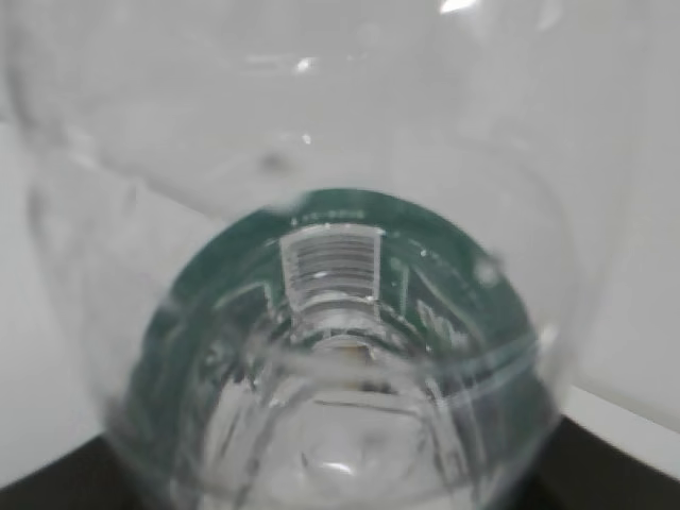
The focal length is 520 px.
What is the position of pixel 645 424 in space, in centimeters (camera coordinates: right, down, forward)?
(27.2, 16.9, 47.1)

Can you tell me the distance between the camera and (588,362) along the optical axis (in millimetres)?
497

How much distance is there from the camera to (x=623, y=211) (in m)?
0.419

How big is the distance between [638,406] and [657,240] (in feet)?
0.613

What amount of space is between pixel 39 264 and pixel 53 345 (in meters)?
0.098

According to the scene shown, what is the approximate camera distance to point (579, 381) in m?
0.508

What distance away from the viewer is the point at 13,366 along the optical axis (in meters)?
0.412

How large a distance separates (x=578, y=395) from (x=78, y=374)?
1.423 feet

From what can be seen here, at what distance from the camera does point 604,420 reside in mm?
468

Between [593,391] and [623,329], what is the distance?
83 mm

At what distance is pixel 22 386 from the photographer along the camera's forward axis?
1.317ft

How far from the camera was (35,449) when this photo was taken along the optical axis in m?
0.367

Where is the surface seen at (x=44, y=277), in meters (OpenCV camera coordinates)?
(-0.272, 0.039, 0.480)

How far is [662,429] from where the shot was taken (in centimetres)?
47.0

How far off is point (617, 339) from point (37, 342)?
0.497 m

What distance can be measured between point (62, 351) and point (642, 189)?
0.476 meters

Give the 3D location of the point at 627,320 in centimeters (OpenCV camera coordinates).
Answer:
(24.6, 7.3, 45.3)

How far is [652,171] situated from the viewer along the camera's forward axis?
39.3cm
